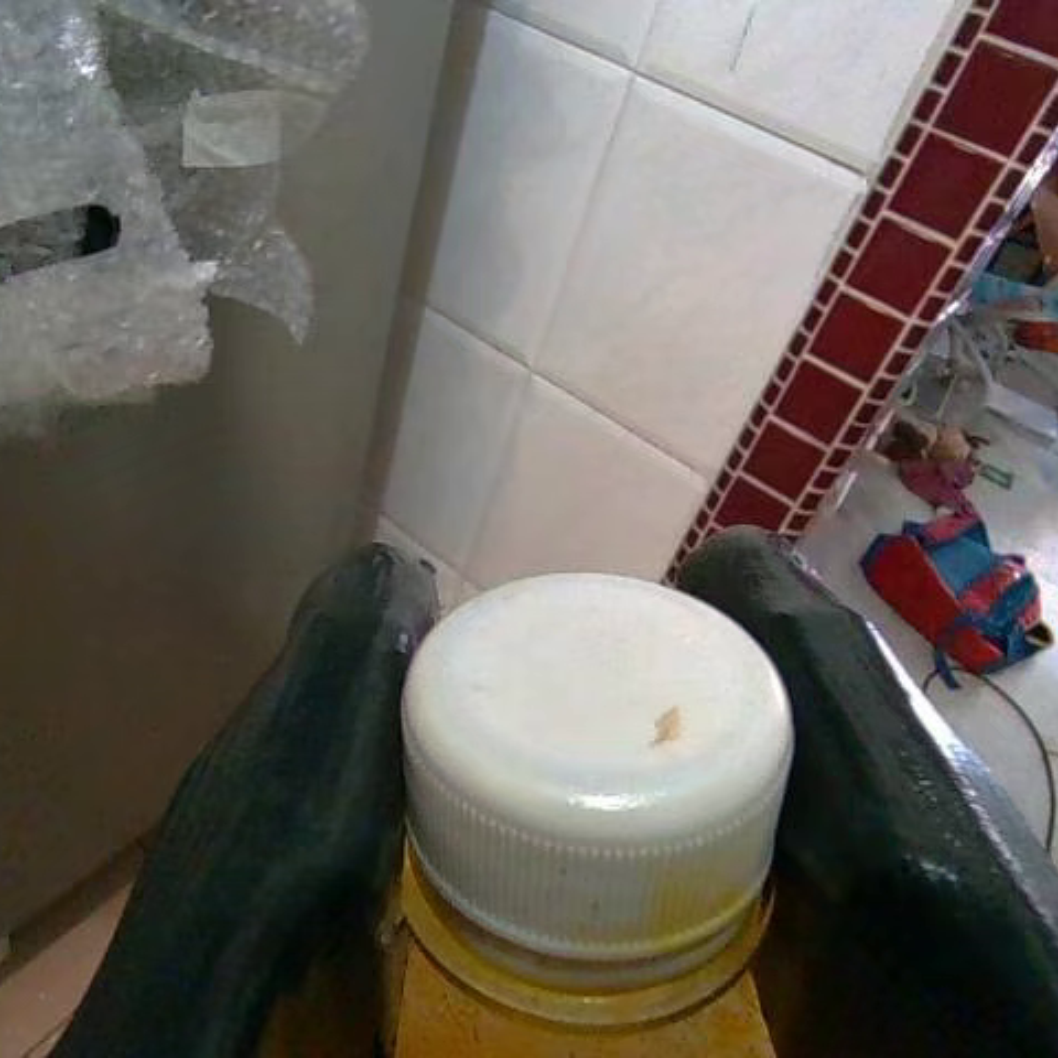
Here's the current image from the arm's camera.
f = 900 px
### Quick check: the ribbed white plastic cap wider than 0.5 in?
Yes

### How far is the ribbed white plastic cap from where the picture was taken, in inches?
~2.4 in

